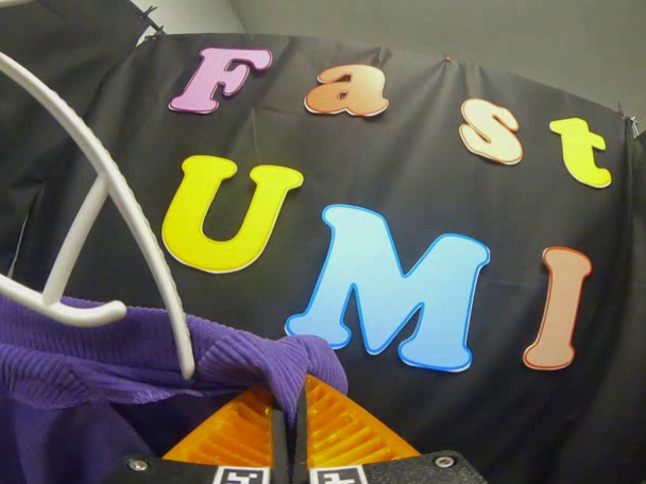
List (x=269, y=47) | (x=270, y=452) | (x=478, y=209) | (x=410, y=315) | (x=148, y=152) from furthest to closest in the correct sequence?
(x=269, y=47)
(x=148, y=152)
(x=478, y=209)
(x=410, y=315)
(x=270, y=452)

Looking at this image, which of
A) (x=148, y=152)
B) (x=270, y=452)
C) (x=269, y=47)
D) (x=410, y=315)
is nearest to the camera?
(x=270, y=452)

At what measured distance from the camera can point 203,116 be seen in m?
0.861

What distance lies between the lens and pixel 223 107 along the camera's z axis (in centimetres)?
86.9

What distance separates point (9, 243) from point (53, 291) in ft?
3.175

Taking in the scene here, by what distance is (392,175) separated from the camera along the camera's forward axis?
29.06 inches

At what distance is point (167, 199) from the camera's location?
0.769 m

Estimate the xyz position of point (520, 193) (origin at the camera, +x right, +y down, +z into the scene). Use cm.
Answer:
(46.3, -11.8, 69.6)

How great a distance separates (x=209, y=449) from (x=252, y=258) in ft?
2.045

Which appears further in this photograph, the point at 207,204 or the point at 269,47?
the point at 269,47

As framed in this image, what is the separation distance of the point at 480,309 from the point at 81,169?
3.528 ft

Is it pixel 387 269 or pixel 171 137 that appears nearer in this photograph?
pixel 387 269

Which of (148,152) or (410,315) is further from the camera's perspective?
(148,152)

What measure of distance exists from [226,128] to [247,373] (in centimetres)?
85.0

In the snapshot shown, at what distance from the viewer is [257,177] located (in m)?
0.773

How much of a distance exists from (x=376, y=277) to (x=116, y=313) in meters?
0.540

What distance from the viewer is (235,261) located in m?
0.696

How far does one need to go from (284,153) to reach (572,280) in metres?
0.755

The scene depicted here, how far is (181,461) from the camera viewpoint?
0.226 ft

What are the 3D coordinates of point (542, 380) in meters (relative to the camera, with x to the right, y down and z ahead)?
(0.465, 0.334, 0.551)

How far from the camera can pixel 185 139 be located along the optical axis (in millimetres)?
836

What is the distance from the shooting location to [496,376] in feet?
1.836

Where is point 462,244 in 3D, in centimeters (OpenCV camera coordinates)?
(28.4, 1.0, 65.2)
